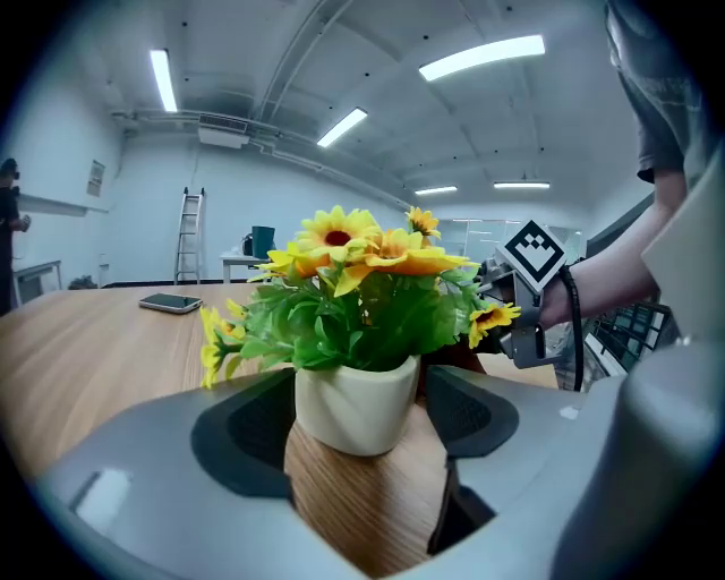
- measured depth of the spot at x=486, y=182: 164.6 in
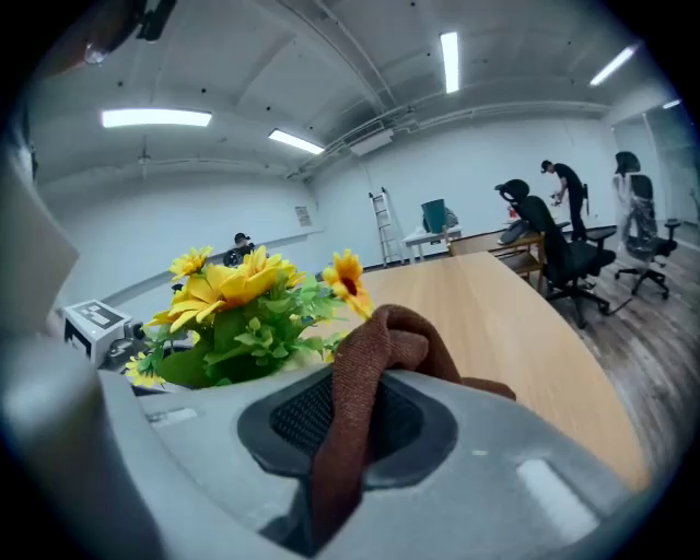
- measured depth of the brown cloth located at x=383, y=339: 3.3 in
